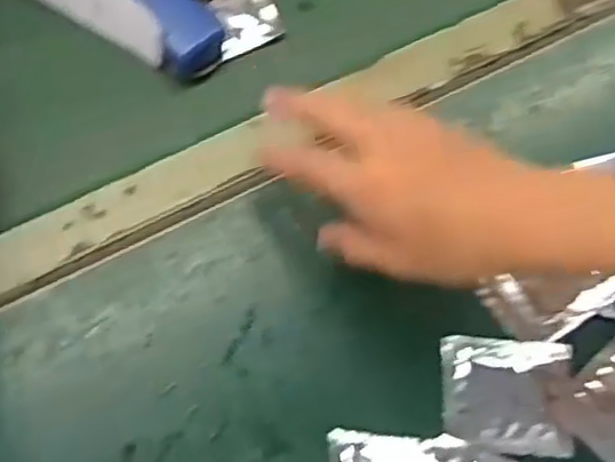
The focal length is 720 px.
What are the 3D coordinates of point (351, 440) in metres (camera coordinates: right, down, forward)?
(0.023, 0.116, 0.404)

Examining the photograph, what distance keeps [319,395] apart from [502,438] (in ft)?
0.34

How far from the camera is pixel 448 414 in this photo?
41.6 centimetres

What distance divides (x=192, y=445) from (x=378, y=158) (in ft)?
0.62

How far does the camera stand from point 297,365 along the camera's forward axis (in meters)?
0.42

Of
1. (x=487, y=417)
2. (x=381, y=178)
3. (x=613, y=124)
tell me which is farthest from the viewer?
(x=613, y=124)

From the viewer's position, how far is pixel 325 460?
400 mm

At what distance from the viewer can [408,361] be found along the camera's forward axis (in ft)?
1.38

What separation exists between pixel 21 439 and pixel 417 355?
9.05 inches

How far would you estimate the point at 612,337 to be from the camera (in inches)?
17.34

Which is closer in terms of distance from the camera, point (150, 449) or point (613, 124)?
point (150, 449)

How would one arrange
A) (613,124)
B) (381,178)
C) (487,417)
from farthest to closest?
(613,124), (487,417), (381,178)

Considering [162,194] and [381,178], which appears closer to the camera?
[381,178]

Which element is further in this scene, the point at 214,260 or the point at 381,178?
the point at 214,260

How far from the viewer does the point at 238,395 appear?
412 millimetres

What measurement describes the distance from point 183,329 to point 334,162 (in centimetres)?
13.6

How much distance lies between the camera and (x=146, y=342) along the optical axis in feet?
1.38

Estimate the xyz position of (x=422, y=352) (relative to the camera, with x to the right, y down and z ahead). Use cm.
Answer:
(6.5, 7.0, 42.5)

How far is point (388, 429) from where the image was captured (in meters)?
0.41

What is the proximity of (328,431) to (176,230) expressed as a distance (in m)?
0.15

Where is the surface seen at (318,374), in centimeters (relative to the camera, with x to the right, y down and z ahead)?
(0.5, 8.2, 41.4)

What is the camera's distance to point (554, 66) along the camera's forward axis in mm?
502

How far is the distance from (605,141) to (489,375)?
185mm
